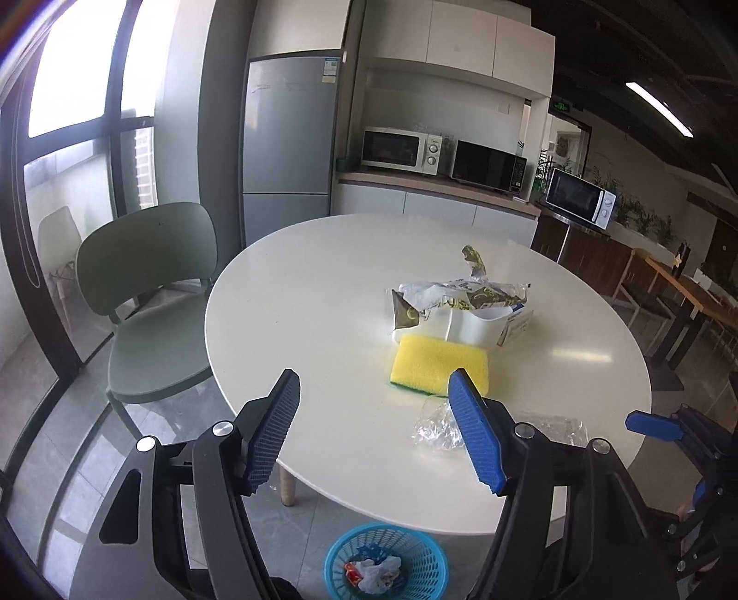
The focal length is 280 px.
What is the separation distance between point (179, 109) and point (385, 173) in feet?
4.074

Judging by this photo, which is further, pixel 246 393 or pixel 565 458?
pixel 246 393

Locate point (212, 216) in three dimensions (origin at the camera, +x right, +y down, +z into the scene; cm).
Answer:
(-92.4, -50.6, 138.7)

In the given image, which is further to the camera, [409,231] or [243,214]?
[243,214]

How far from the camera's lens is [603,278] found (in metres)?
2.017

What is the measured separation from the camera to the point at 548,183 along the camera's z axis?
4.688ft

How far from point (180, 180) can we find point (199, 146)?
23.3 cm

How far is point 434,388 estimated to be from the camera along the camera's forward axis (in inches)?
9.66

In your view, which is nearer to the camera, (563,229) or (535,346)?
(535,346)

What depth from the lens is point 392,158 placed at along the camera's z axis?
4.828 ft

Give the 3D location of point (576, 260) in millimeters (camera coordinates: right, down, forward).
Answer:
(1763, -383, 1981)

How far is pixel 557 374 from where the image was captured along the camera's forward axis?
29.1cm

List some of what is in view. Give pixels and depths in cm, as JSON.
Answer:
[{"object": "green chair", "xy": [152, 300], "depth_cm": 145.7}, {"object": "fridge", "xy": [288, 152], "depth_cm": 126.3}, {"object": "wrapper", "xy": [438, 426], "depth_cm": 22.1}]

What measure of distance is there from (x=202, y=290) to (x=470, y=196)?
1.353 metres

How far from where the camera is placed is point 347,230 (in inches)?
24.40

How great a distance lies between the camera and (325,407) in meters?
0.234

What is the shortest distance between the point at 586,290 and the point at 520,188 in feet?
3.966

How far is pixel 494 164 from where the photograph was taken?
1.392m
